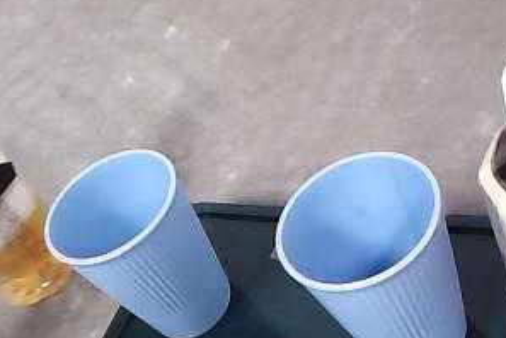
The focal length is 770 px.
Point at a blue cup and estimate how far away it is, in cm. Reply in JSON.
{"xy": [121, 224], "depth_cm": 47.6}
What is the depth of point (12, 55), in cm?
82.3
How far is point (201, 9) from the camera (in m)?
0.74
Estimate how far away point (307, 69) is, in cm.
62.7
